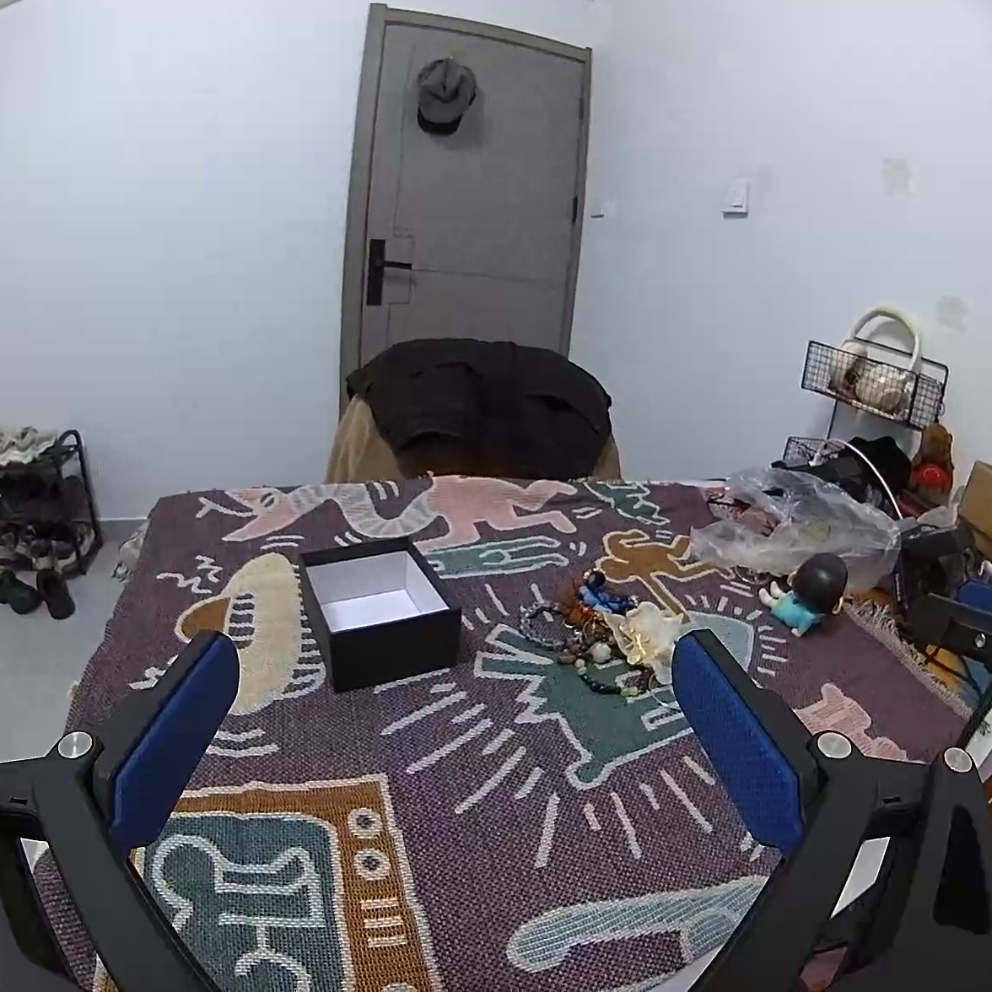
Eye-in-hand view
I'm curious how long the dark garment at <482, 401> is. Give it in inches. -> 19.4 in.
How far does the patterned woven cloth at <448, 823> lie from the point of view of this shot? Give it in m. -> 0.267 m.
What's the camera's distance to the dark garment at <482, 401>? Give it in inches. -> 36.1 in.
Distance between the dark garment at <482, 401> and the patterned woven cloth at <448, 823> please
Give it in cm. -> 74.0 cm.
